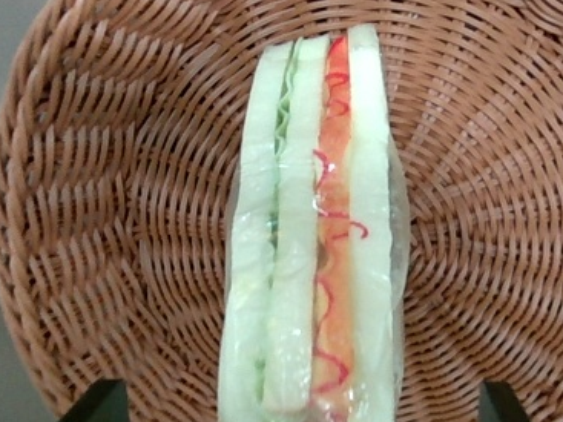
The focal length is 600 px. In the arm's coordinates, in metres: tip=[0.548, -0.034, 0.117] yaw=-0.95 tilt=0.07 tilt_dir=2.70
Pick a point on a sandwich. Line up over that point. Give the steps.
Sandwich: at (313, 284)
Spot straight below the gripper: (308, 390)
Gap right in the image ≈ 0.000 m
Gap up in the image ≈ 0.026 m
Image right, in the arm's axes = (cos(yaw), sin(yaw)) = (cos(-0.95), sin(-0.95)) = (0.582, -0.813)
Image up, in the arm's axes = (-sin(yaw), cos(yaw)) = (0.813, 0.582)
Move = gap right × image right + gap up × image up = 0.000 × (0.582, -0.813) + 0.026 × (0.813, 0.582) = (0.021, 0.015) m
New position = tip + move = (0.548, -0.034) + (0.021, 0.015) = (0.569, -0.019) m
Distance to move = √(0.021² + 0.015²) = 0.026 m
Already lined up (within 0.02 m)? 0.026 ≥ 0.02, so no
